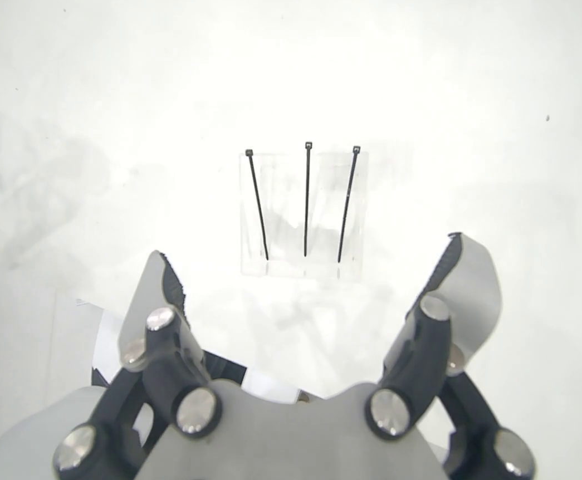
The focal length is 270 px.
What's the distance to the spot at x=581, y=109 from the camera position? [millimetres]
Roughly 171 millimetres.
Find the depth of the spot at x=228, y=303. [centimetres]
Roughly 25 centimetres.
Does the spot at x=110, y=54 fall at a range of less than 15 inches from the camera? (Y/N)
Y
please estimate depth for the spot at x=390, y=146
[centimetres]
About 20 centimetres from the camera.
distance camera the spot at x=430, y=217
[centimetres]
Estimated at 20 centimetres.
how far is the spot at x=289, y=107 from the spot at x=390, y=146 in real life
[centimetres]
I'd say 9 centimetres.
